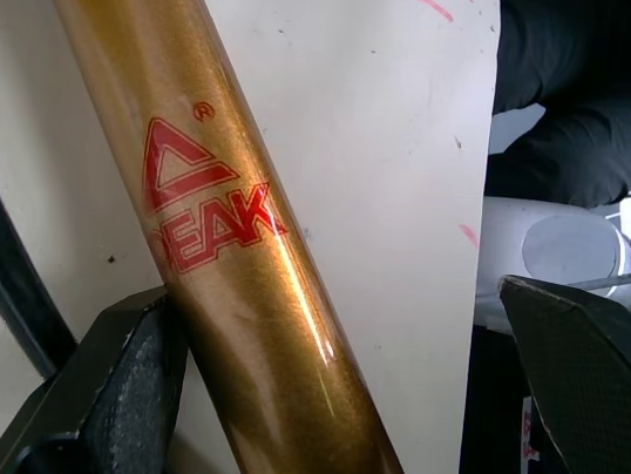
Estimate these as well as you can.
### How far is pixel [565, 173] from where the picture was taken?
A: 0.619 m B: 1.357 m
A

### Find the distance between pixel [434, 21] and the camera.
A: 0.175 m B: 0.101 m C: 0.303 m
A

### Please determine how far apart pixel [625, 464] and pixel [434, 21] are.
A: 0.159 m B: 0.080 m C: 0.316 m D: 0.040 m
A

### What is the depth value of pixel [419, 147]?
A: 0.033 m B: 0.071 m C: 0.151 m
C

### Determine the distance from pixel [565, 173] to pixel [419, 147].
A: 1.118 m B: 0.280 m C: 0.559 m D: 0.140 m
C

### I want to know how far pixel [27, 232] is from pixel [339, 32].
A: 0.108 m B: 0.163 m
A

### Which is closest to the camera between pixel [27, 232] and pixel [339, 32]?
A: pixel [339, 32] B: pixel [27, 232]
B

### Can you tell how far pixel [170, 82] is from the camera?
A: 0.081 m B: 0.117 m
A

